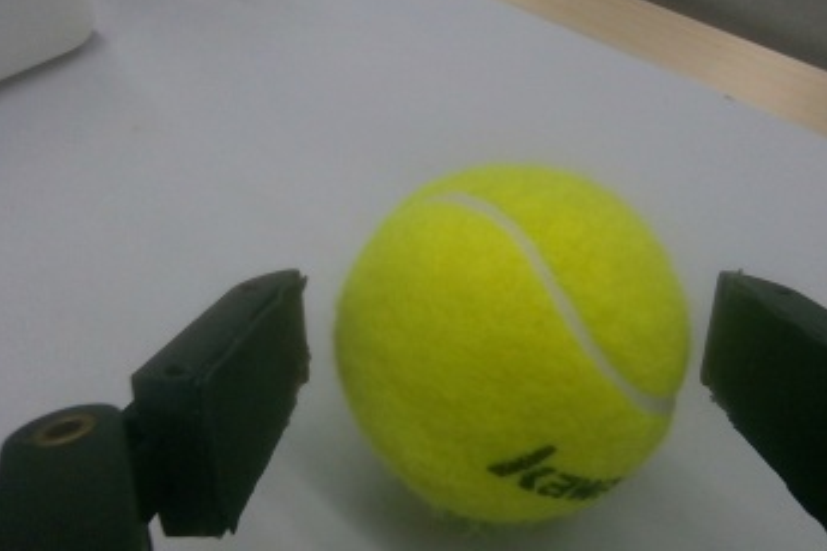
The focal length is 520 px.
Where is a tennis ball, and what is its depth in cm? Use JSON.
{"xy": [511, 324], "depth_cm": 7.1}
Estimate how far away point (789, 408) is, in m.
0.074
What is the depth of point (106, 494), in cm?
4.8
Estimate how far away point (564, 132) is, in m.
0.198
